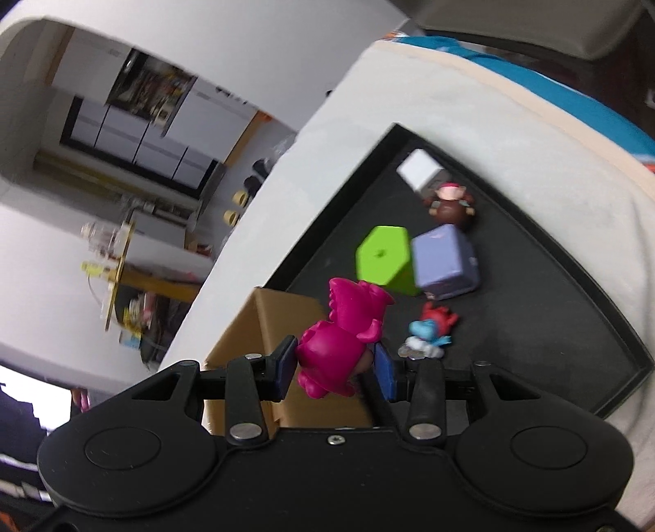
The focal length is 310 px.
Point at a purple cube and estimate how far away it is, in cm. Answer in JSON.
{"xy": [444, 259], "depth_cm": 19.9}
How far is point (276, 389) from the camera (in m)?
0.09
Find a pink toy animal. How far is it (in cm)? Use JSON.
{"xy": [330, 351], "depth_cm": 11.8}
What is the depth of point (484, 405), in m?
0.07
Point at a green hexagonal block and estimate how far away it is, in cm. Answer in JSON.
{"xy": [383, 259], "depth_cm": 23.6}
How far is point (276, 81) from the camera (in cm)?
118.2
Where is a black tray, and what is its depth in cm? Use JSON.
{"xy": [540, 318], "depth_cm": 16.9}
